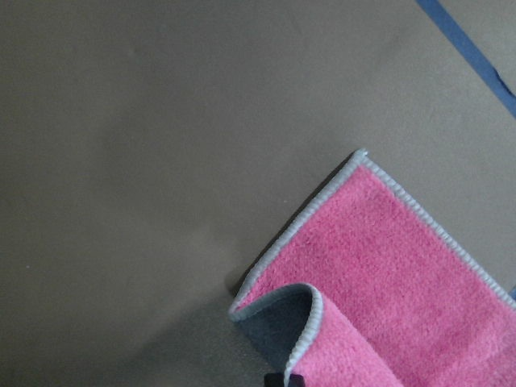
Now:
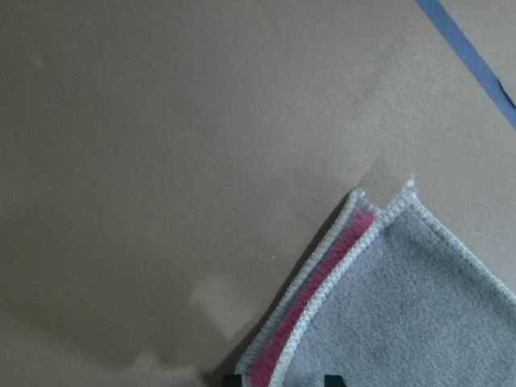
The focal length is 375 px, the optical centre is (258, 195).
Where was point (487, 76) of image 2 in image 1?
[483, 66]
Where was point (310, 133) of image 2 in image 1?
[319, 108]
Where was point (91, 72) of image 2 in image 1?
[163, 59]
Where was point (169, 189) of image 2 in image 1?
[211, 144]
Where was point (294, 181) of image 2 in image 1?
[305, 144]
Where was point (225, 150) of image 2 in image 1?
[253, 118]
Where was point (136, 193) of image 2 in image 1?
[189, 145]
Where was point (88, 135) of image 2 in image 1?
[159, 103]
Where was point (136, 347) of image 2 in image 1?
[183, 253]
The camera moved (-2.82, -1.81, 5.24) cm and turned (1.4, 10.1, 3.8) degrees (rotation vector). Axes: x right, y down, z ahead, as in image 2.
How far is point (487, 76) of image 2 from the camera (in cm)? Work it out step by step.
In image 1: (483, 66)
Lens distortion: small
Corrected for the turn = (483, 66) rotated by (-1.4, -10.1, -3.8) degrees = (392, 75)
Disparity in x = 392 - 487 = -95 px
Pixels from centre = 392 - 258 = 134 px
Depth = (focal length × move right - pixels from centre × move ahead) / disparity = (375 × (-2.82) - 134 × 5.24) / (-95) = (-1057.5 - 702.16) / (-95) = -1759.66 / (-95) = 18.5 cm
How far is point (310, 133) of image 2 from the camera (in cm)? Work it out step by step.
In image 1: (319, 108)
Lens distortion: small
Corrected for the turn = (319, 108) rotated by (-1.4, -10.1, -3.8) degrees = (247, 117)
Disparity in x = 247 - 310 = -63 px
Pixels from centre = 247 - 258 = -11 px
Depth = (focal length × move right - pixels from centre × move ahead) / disparity = (375 × (-2.82) - (-11) × 5.24) / (-63) = (-1057.5 - (-57.64)) / (-63) = -999.86 / (-63) = 15.9 cm
